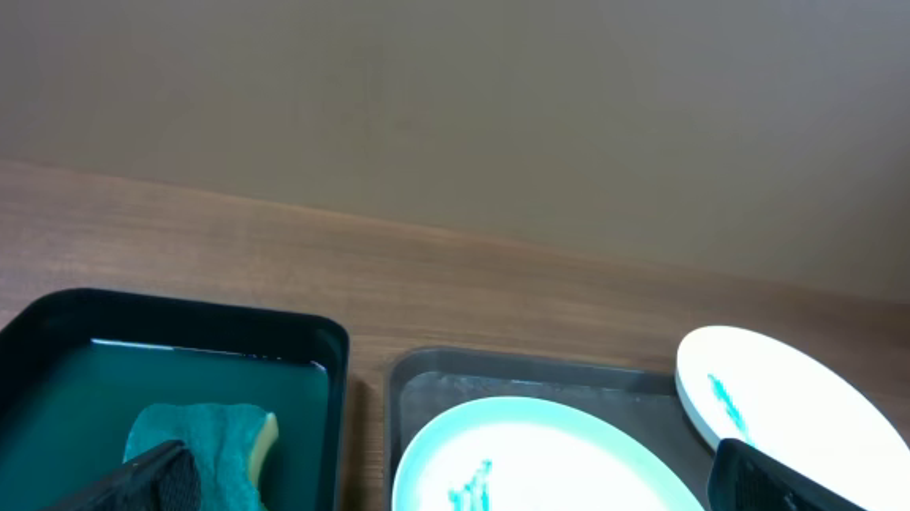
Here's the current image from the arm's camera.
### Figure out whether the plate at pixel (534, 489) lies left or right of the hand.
Right.

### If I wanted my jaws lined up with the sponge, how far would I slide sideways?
114 mm left, approximately.

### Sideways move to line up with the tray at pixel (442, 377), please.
Best guess: 9 mm left.

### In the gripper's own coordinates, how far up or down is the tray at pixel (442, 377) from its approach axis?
Go 160 mm down.

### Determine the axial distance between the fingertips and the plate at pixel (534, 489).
153 mm more.

